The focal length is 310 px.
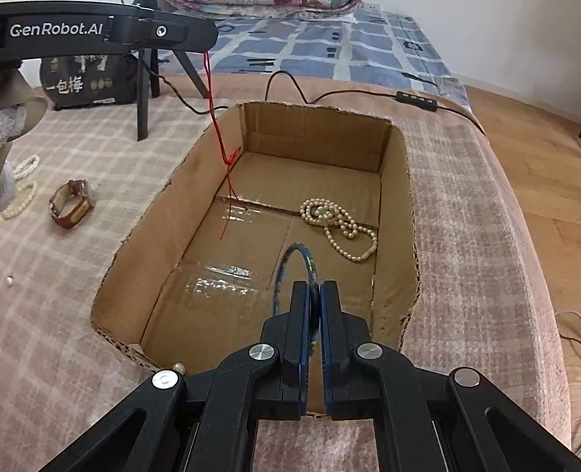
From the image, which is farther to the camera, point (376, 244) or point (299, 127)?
point (299, 127)

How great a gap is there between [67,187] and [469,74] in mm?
1718

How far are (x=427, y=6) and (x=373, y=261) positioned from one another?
1.472 meters

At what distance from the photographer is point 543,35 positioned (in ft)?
3.077

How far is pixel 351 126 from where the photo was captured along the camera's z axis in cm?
29.1

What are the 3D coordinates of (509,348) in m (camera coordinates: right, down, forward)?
(0.164, 0.091, 0.184)

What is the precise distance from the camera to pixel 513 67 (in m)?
1.145

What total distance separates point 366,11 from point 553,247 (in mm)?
1186

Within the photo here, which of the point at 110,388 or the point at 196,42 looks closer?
the point at 196,42

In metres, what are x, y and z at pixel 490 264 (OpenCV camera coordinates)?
(0.174, 0.029, 0.234)

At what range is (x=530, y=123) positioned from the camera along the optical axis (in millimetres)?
1104

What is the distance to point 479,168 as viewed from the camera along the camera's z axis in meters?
0.322

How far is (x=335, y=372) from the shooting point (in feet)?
0.248

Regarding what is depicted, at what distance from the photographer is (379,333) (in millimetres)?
192

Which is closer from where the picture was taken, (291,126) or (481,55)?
(291,126)

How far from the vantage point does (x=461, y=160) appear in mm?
337

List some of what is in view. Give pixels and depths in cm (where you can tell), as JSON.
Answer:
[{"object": "watch", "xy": [72, 205]}, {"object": "thin blue bangle", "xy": [293, 266]}, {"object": "pearl necklace", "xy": [339, 223]}, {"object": "cardboard box", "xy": [265, 126], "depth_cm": 31.4}]

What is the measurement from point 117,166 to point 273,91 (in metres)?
0.260
